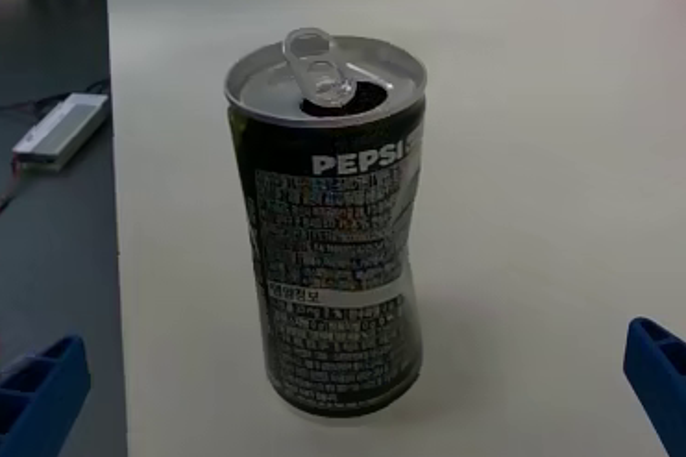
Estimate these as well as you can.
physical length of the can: 112 mm
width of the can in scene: 42 mm
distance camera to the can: 180 mm
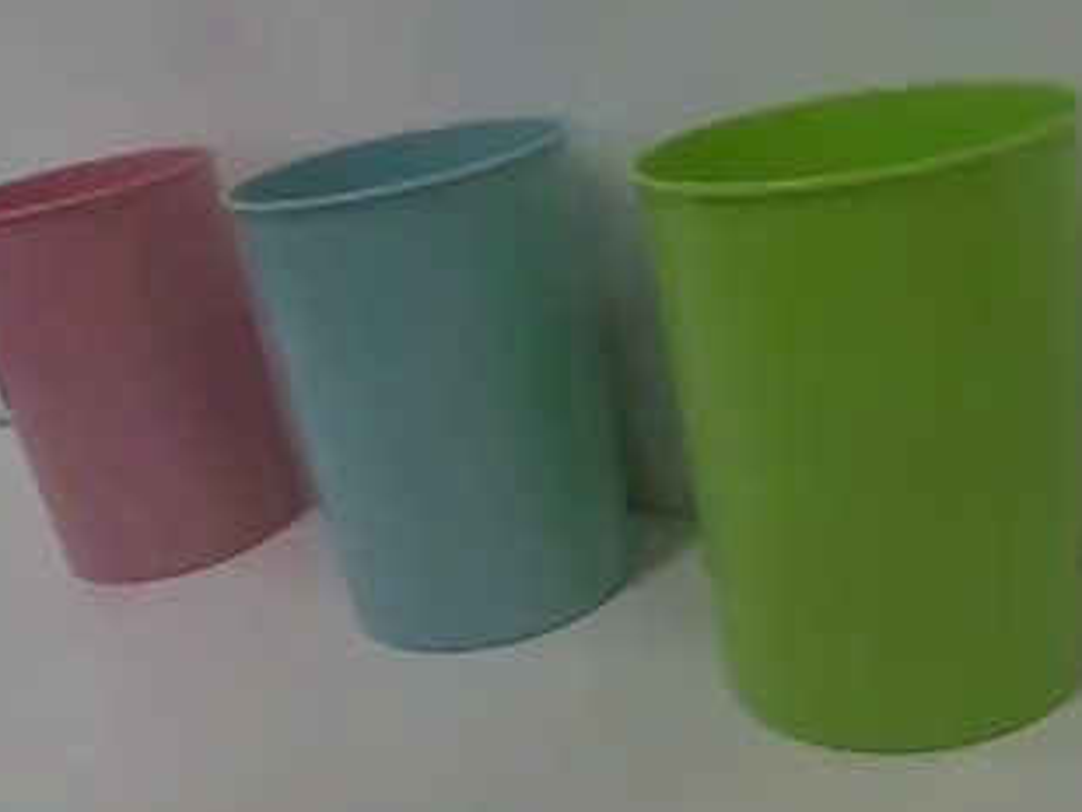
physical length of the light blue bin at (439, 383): 269 mm
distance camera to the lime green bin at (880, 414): 465 mm
